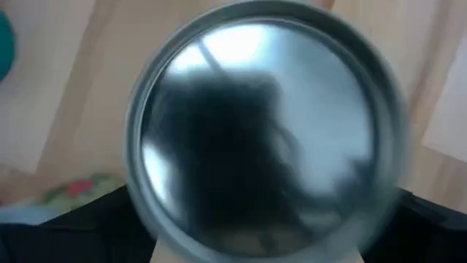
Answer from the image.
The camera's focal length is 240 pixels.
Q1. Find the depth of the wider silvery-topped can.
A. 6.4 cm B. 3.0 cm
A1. A. 6.4 cm

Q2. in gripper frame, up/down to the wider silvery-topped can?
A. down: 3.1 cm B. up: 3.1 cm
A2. B. up: 3.1 cm

